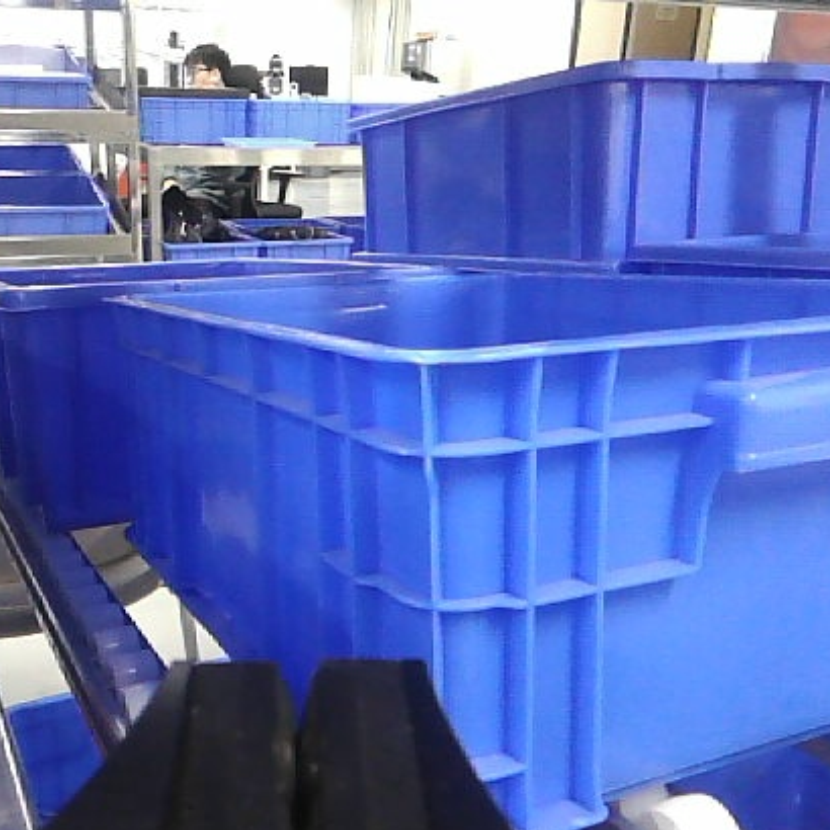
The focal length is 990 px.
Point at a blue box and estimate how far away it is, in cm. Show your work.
Pixel: (600, 160)
Endpoints: (623, 63), (645, 242)
Span in the image = sqrt((645 - 623)**2 + (242 - 63)**2) = 180 px
Actual span ~ 14.5 cm
Distance = focal length * actual span / span in the image = 990 * 14.5 / 180 = 79.8 cm
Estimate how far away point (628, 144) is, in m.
0.806
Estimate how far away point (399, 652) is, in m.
0.311
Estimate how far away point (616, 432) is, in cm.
29.8
